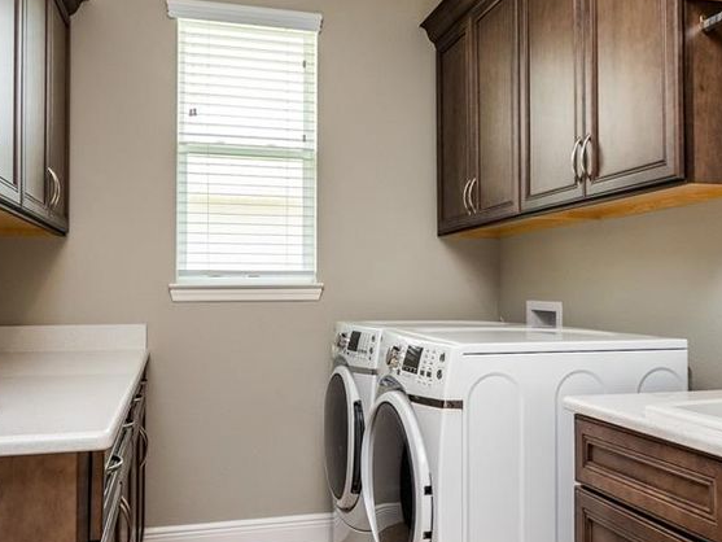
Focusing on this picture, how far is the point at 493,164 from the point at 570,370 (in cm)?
114

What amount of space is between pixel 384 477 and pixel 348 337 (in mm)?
727

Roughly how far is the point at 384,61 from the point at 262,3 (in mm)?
640

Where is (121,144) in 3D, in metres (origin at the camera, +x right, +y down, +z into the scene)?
(-1.07, -0.56, 3.08)

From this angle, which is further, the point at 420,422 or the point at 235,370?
the point at 235,370

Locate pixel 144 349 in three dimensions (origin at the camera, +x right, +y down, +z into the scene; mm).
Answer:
(-962, 351, 3058)

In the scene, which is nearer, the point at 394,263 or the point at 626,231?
the point at 626,231

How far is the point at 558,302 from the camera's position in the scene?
9.90 ft

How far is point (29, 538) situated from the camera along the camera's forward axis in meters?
1.26

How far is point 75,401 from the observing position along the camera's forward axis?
1655 millimetres

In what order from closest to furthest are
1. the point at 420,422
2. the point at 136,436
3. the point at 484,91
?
the point at 420,422 → the point at 136,436 → the point at 484,91

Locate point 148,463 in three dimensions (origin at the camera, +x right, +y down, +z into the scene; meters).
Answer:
(-0.95, 0.87, 3.08)

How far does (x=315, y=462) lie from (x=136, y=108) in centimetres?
183

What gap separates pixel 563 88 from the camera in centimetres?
230

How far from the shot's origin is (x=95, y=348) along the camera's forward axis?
3.01 meters

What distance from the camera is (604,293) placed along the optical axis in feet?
8.81

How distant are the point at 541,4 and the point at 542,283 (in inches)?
49.7

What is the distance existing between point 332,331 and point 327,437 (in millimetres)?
524

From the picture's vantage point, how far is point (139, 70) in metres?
3.12

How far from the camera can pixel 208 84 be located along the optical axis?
10.5ft

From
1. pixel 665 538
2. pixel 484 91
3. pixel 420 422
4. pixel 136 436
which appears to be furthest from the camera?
pixel 484 91

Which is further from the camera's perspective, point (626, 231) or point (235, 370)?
point (235, 370)

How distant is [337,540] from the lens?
3.01 meters
